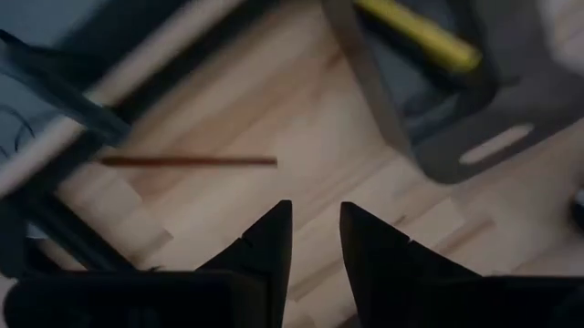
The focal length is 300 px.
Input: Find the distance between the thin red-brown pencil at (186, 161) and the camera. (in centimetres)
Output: 28.0 centimetres
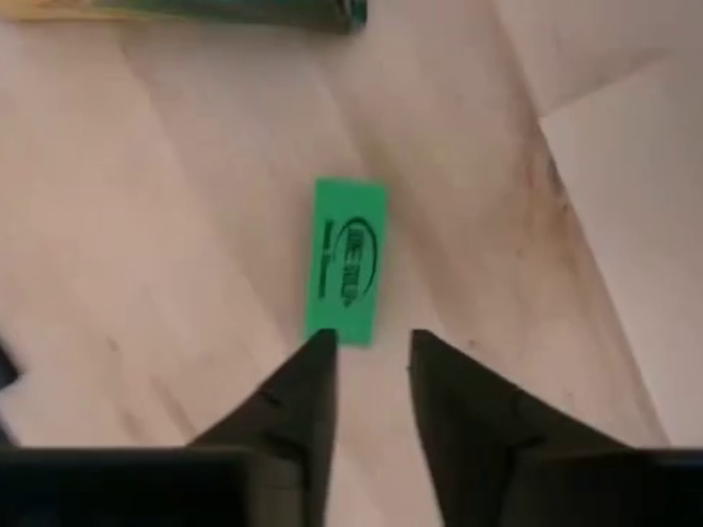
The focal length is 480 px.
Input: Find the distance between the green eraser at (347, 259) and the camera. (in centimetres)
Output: 13.3 centimetres
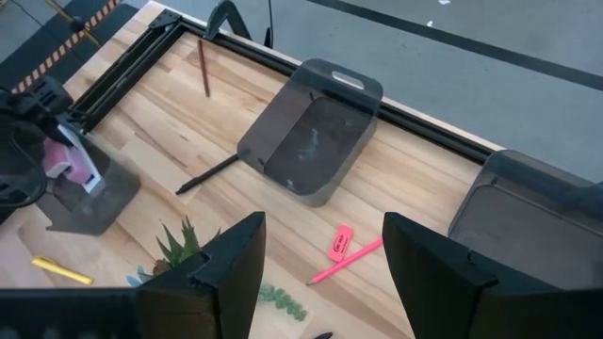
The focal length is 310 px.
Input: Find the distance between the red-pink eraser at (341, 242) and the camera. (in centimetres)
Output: 42.5 centimetres
